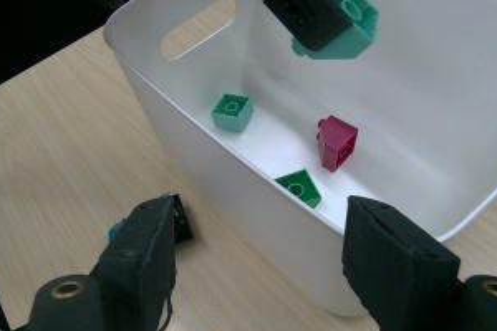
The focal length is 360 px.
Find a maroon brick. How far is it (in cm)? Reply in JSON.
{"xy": [337, 144], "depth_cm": 30.8}
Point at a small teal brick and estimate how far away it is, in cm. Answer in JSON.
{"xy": [234, 111], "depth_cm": 36.4}
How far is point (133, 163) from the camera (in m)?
0.38
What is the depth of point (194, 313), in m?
0.29
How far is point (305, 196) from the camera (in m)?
0.30
